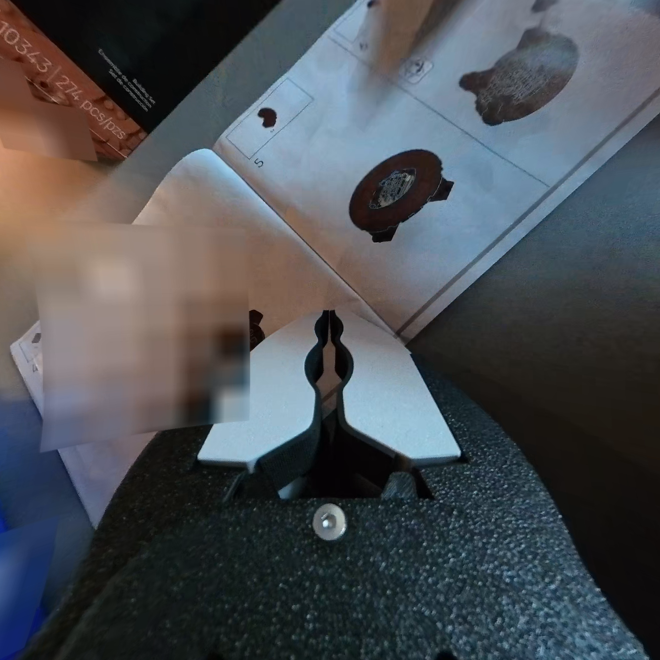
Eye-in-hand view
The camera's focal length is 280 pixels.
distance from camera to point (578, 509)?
0.112 m

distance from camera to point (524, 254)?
0.132 m

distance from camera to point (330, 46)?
0.174 m

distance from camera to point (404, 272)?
0.142 m

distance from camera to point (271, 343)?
0.102 m

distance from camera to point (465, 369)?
0.130 m

